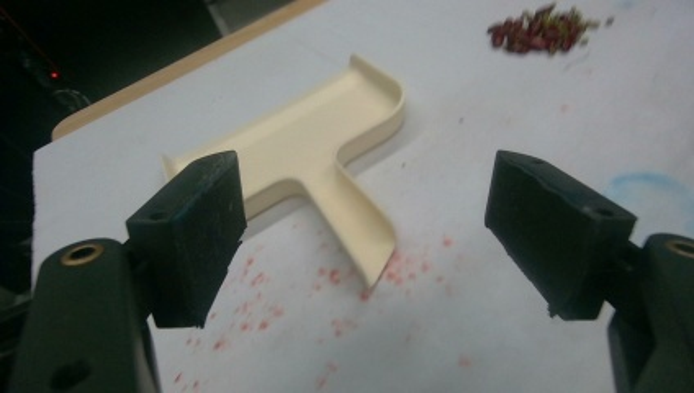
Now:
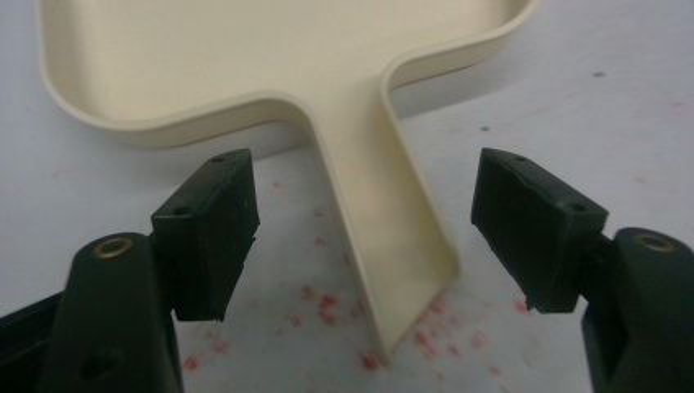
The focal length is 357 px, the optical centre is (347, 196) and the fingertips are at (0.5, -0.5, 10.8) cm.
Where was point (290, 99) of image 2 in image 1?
[292, 177]
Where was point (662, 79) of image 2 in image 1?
[499, 110]
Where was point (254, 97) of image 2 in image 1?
[275, 180]
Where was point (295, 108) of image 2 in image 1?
[295, 182]
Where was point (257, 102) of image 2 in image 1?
[277, 183]
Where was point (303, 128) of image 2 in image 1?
[302, 193]
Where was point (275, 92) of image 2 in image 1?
[285, 176]
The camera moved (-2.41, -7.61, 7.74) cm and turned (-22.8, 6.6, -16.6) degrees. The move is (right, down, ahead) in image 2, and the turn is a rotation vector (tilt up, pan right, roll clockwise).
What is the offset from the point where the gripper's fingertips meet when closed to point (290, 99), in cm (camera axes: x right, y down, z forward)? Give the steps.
Same point in image 1: (292, 177)
Lens distortion: small
Without the rotation = (292, 177) rotated by (22.8, -6.6, 16.6) degrees = (271, -2)
Parallax in y = -2 - 99 = -101 px
Pixels from centre = -2 - 196 = -198 px
Depth = (focal length × move down - pixels from centre × move ahead) / parallax = (357 × (-7.61) - (-198) × 7.74) / (-101) = (-2716.77 - (-1532.52)) / (-101) = -1184.25 / (-101) = 11.7 cm
Right of the camera = (x - centre x) × depth / focal length = (290 - 347) × 11.7 / 357 = -1.9 cm
Down from the camera = (y - centre y) × depth / focal length = (99 - 196) × 11.7 / 357 = -3.2 cm
Offset = (right, down, depth) - fingertips = (-1.9, -3.2, 11.7) - (0.5, -0.5, 10.8) = (-2.4, -2.7, 0.9) cm
Is that point where the fingertips would close? no
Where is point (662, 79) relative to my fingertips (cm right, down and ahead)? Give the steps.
Same point in image 1: (499, 110)
Lens distortion: small
Without the rotation = (499, 110) rotated by (22.8, -6.6, 16.6) degrees = (515, -3)
Parallax in x = 515 - 662 = -147 px
Pixels from centre = 515 - 347 = 168 px
Depth = (focal length × move right - pixels from centre × move ahead) / parallax = (357 × (-2.41) - 168 × 7.74) / (-147) = (-860.37 - 1300.32) / (-147) = -2160.69 / (-147) = 14.7 cm
Right of the camera ≈ 13.1 cm
Down from the camera ≈ -4.9 cm
Offset = (right, down, depth) - fingertips = (13.1, -4.9, 14.7) - (0.5, -0.5, 10.8) = (12.6, -4.4, 3.9) cm
Is that point where the fingertips would close? no
